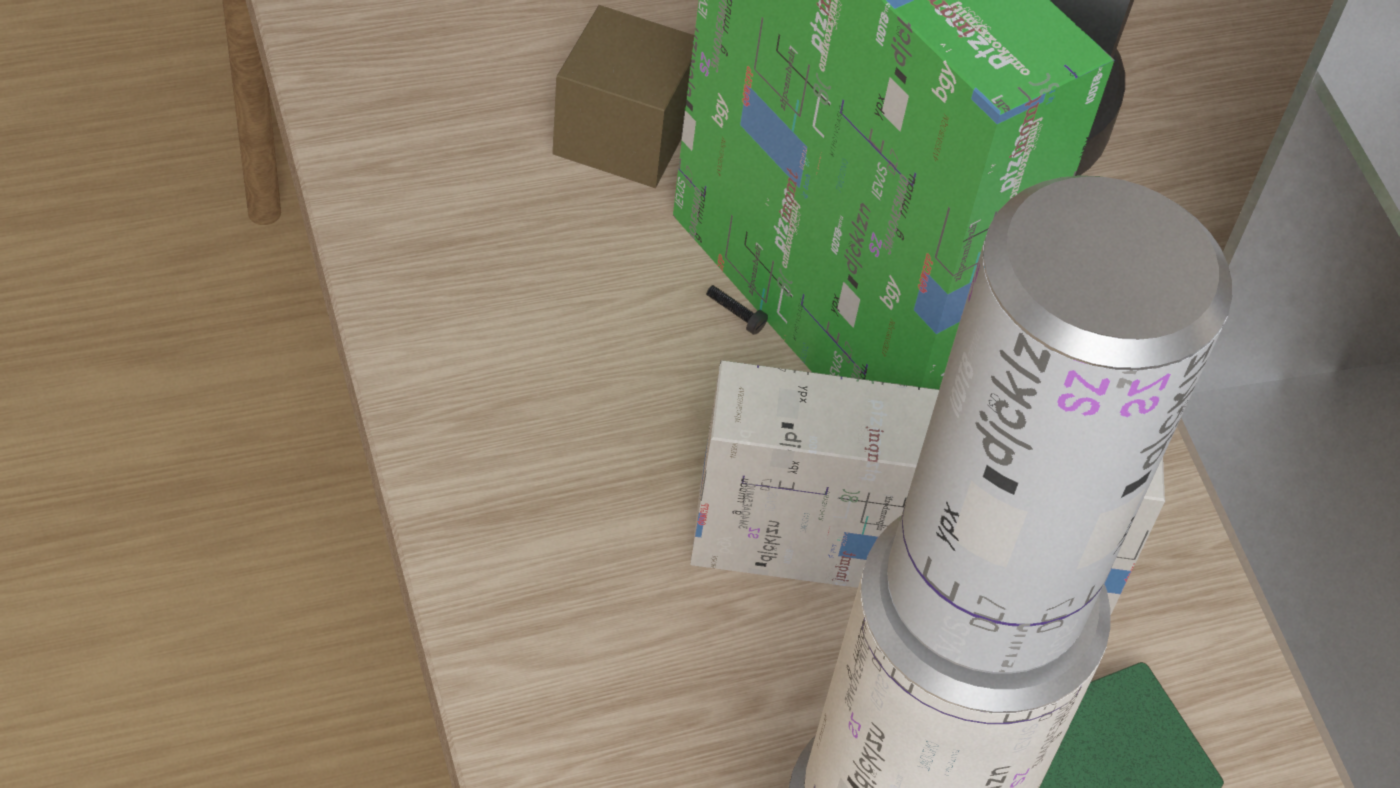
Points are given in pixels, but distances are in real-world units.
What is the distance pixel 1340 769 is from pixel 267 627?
0.917 m

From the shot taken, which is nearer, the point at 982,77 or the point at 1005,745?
the point at 1005,745

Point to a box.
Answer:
(873, 160)

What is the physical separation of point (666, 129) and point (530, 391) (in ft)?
0.481

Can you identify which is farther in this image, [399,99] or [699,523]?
[399,99]

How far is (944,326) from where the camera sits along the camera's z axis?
0.836m

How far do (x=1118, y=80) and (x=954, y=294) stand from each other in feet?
0.832

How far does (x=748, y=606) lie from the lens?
2.833 feet

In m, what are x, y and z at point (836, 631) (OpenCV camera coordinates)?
(0.056, 0.097, 0.860)

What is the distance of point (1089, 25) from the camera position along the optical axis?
3.057 feet

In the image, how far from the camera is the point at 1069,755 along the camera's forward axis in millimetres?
804

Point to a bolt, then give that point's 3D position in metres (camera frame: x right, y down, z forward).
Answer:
(739, 310), at (0.018, -0.038, 0.948)

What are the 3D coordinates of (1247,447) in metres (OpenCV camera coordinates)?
(0.242, 0.024, 0.928)

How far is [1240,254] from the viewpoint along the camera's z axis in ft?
2.839

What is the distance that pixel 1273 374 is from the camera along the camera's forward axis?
949 mm

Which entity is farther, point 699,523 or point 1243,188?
point 1243,188

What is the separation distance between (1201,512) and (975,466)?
1.547 ft

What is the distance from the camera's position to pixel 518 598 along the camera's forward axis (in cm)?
85.6

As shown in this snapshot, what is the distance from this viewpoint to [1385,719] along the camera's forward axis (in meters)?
0.850
